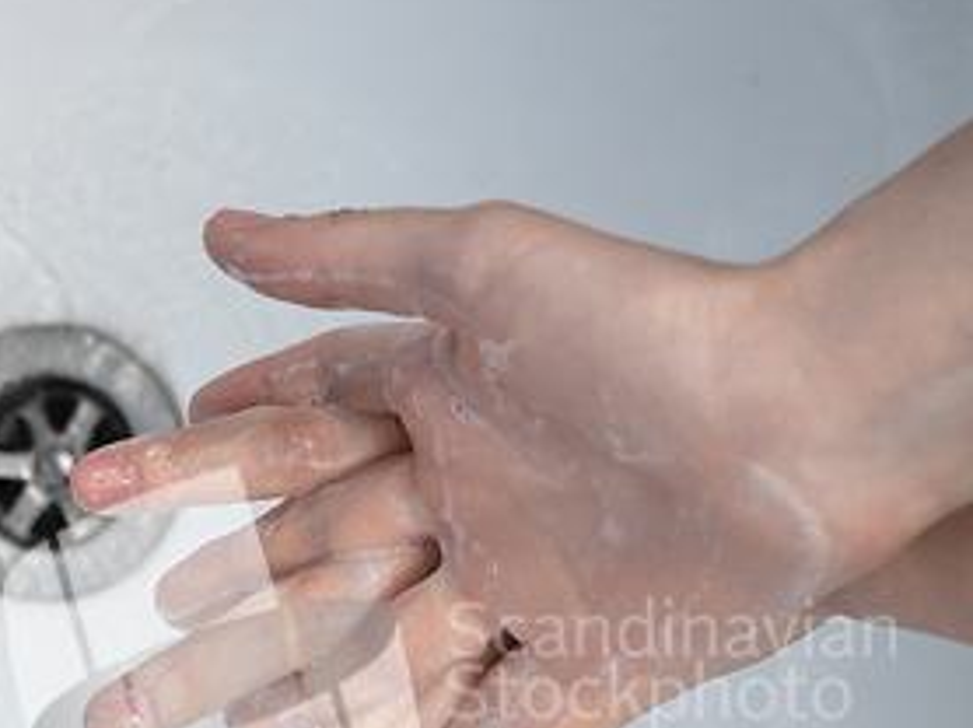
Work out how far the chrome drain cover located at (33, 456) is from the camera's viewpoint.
46.3 cm, roughly.
